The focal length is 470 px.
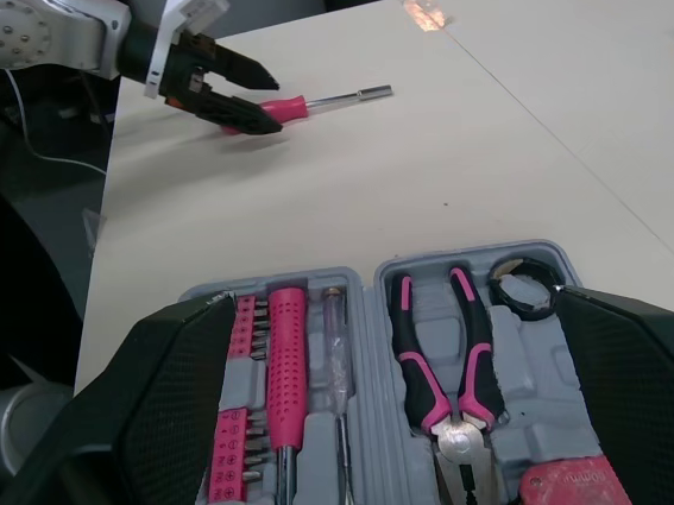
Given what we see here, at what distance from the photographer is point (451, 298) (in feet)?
0.979

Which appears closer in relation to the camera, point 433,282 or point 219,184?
point 433,282

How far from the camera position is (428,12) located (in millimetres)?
637

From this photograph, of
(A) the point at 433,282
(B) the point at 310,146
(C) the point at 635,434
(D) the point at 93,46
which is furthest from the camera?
(B) the point at 310,146

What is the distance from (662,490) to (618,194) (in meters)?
0.356

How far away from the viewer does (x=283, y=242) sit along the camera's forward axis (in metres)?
0.369

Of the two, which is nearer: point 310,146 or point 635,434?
point 635,434

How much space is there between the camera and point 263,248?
1.202 ft

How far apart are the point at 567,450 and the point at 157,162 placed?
1.385 ft

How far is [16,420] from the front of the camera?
35.5 cm

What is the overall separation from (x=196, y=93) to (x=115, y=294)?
0.182m

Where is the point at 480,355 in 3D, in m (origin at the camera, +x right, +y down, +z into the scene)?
(0.079, 0.057, 0.254)

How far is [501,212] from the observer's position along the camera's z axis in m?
0.365

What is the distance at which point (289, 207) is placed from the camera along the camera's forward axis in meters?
0.397

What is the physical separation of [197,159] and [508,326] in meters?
0.330

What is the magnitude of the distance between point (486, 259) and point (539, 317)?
5.3 centimetres

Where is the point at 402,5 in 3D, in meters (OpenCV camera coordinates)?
(0.094, -0.356, 0.668)

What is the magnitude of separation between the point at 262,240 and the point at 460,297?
0.165 m

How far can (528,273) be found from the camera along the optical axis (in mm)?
304

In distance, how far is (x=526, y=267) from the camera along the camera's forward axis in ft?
0.998

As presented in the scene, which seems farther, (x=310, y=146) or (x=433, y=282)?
(x=310, y=146)

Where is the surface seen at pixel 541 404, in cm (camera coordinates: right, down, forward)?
(10.9, 8.1, 24.3)

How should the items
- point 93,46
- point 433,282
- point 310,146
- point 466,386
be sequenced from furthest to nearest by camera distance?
1. point 310,146
2. point 93,46
3. point 433,282
4. point 466,386
